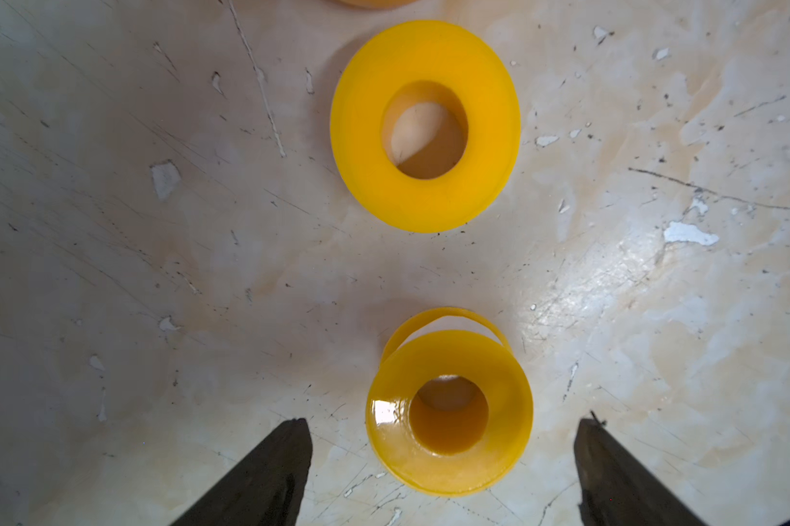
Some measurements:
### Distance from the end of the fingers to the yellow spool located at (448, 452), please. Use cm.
2.0 centimeters.

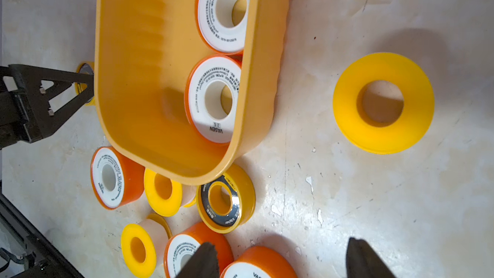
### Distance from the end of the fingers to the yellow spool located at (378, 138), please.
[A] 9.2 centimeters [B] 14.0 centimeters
A

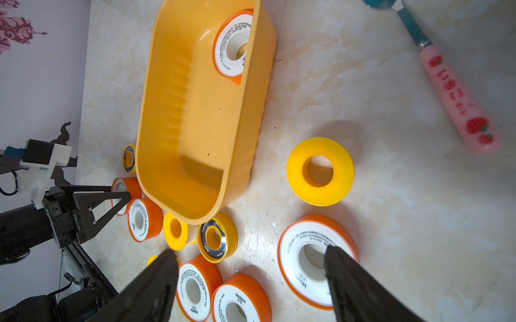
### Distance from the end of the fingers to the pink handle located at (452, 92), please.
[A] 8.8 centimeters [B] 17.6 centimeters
B

